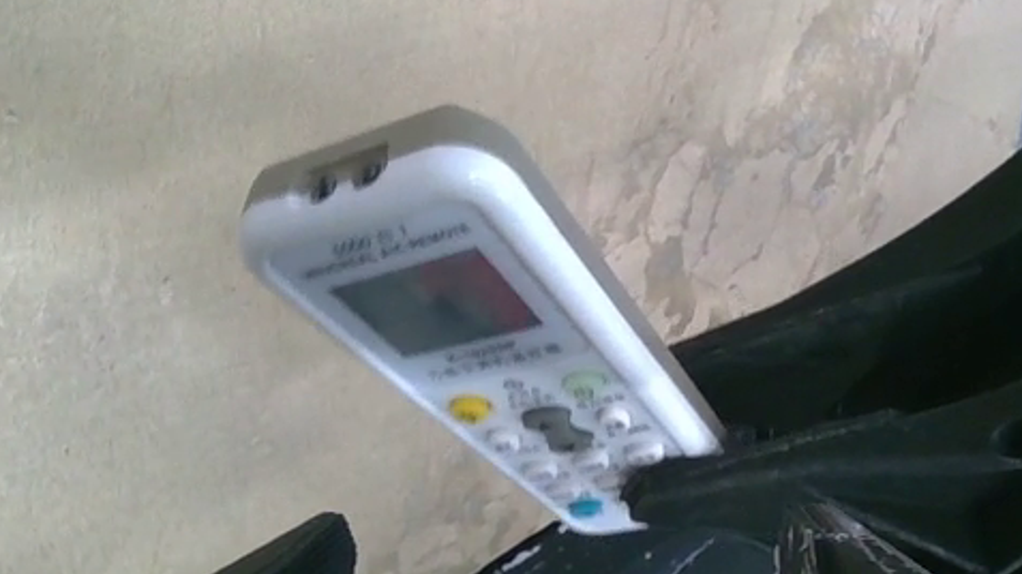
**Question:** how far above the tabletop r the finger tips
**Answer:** 134 mm

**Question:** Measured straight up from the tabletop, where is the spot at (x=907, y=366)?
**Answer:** 141 mm

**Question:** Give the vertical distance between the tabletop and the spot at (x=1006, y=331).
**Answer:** 159 mm

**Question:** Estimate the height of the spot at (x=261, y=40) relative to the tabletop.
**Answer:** 0 mm

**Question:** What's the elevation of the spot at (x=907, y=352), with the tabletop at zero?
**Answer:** 141 mm

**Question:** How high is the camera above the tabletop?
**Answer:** 221 mm

